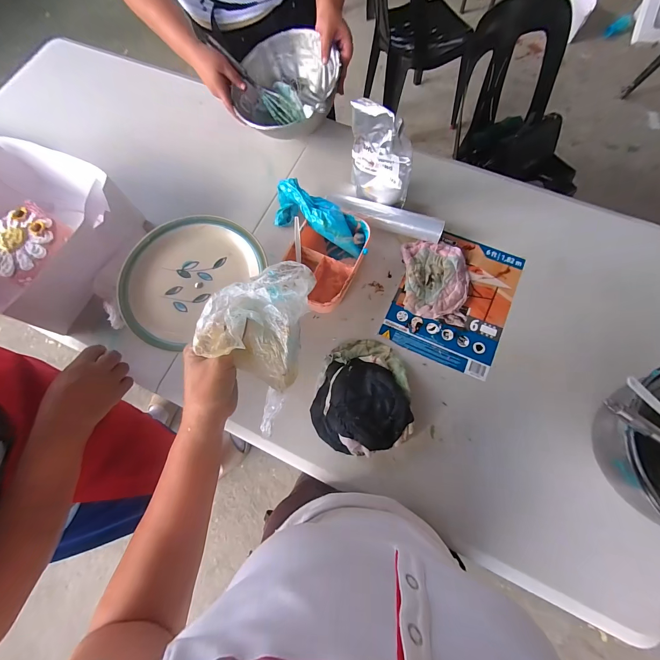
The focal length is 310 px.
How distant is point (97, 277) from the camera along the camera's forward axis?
64.3cm

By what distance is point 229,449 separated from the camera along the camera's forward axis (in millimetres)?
1250

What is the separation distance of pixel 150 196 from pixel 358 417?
117.7 centimetres

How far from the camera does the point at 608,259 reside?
0.610 m

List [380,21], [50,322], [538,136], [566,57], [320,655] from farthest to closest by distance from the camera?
[566,57] → [380,21] → [538,136] → [50,322] → [320,655]

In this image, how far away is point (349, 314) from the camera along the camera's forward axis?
0.637 m

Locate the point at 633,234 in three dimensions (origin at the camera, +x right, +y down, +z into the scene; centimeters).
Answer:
(58.4, -18.4, 59.3)

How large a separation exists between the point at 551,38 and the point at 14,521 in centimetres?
171.1

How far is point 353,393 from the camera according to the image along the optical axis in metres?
0.544

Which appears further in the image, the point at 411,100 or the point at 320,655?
the point at 411,100

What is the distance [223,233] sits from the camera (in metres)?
0.578

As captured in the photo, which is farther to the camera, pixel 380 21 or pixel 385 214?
pixel 380 21

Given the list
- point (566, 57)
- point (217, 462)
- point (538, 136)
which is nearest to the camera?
point (217, 462)

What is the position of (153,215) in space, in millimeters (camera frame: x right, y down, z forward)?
(-678, -440, 1190)

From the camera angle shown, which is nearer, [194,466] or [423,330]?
[194,466]

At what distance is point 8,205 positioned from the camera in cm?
74.3

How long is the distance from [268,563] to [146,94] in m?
1.387

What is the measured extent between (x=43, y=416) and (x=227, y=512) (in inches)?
42.52

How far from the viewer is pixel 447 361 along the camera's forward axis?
1.966 ft

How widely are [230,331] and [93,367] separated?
256mm

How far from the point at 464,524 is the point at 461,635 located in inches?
15.13

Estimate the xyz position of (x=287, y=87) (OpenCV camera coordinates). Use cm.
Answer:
(-9.8, -56.0, 71.4)

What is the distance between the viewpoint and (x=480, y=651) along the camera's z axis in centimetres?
18.3
